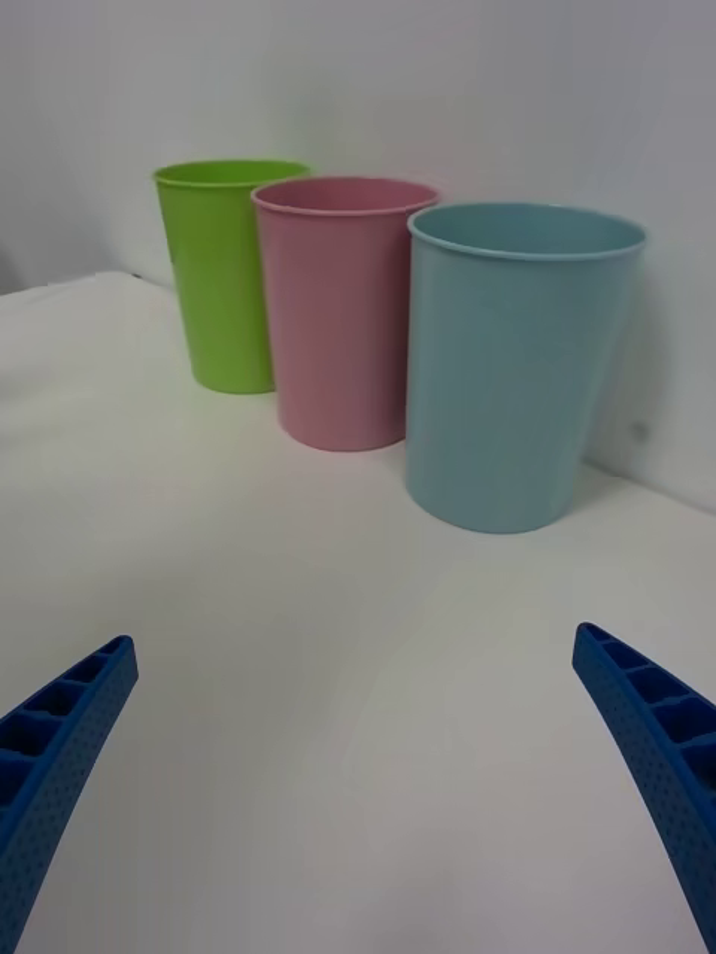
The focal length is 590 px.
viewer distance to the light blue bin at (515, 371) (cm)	40
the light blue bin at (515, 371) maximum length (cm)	26
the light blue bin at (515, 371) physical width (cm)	15
